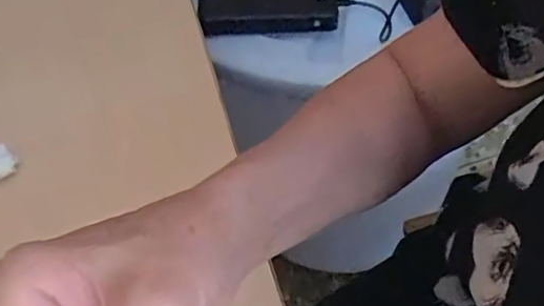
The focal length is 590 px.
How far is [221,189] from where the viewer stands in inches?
10.18

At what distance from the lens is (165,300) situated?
0.680ft

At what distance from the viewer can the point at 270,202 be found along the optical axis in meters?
0.286

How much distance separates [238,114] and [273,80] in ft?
0.175

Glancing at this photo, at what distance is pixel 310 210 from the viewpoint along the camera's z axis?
31.2 centimetres

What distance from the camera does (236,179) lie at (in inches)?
10.56

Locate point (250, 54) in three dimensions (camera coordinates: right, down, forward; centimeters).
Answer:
(-2.2, -10.8, 68.1)

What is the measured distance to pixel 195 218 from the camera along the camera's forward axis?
0.236m

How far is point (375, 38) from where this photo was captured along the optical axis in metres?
0.679

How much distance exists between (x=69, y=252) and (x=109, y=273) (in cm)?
1.6

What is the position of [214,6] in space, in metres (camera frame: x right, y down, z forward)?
(-0.064, -0.165, 0.708)

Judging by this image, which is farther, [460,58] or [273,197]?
[460,58]

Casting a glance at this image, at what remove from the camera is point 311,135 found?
1.038 feet

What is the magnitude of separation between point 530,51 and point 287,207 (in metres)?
0.150

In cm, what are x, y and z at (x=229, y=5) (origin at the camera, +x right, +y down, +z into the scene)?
(-4.7, -16.6, 70.5)

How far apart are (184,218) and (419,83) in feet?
0.642

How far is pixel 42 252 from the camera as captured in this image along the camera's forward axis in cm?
21.7

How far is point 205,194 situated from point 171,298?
2.23 inches

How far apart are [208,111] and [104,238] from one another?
653mm
